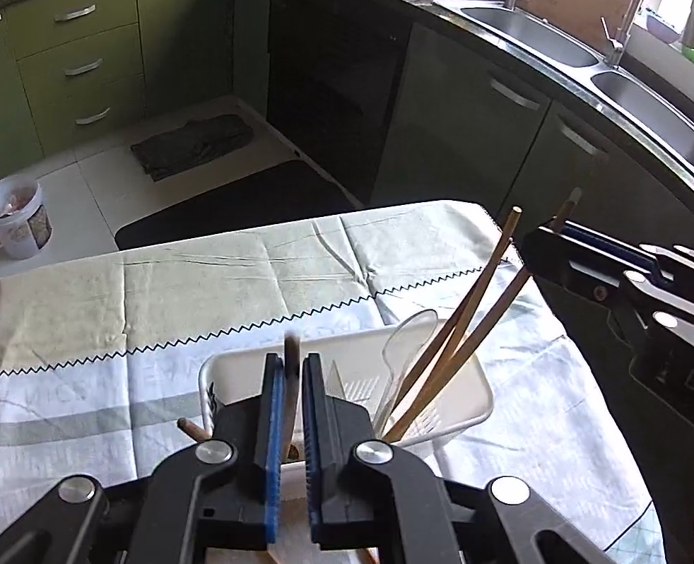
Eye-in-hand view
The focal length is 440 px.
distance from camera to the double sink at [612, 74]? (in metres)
0.923 metres
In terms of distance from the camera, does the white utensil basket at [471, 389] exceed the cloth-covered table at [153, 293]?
No
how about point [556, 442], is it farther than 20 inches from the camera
No
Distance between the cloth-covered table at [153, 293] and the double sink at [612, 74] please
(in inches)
47.4 inches
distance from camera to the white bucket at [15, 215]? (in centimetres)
107.1 centimetres
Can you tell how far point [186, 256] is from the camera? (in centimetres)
44.1 centimetres
